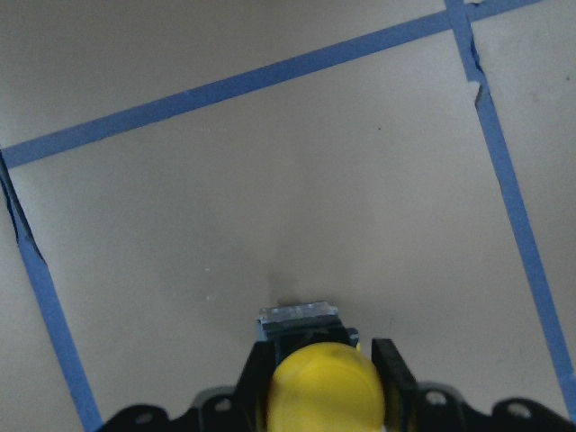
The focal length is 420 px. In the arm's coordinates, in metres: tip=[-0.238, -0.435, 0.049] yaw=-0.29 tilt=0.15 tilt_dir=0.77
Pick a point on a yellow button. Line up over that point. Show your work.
Yellow button: pixel (325, 387)
Spot straight below the gripper: (320, 366)
Error right in the image: about -0.003 m
Error up in the image: about 0.002 m
Image right, in the arm's axes = (cos(yaw), sin(yaw)) = (cos(-0.29), sin(-0.29)) = (0.958, -0.286)
Image up, in the arm's axes = (-sin(yaw), cos(yaw)) = (0.286, 0.958)
Move = error right * image right + error up * image up = -0.003 * (0.958, -0.286) + 0.002 * (0.286, 0.958) = (-0.002, 0.003) m
Goal = tip + move = (-0.238, -0.435) + (-0.002, 0.003) = (-0.240, -0.432) m
Length of the move = sqrt((-0.002)^2 + 0.003^2) = 0.004 m
Already lined up (within 0.02 m)? 0.004 < 0.02, so yes
